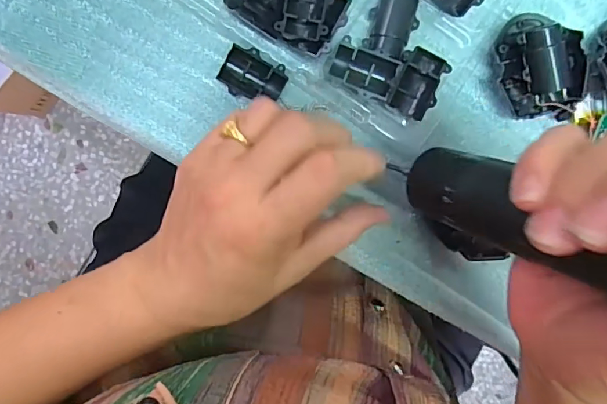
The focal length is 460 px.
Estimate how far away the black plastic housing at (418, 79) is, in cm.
27.4
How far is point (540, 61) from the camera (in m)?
0.27
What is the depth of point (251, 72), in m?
0.27
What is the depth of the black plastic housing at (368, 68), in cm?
27.1
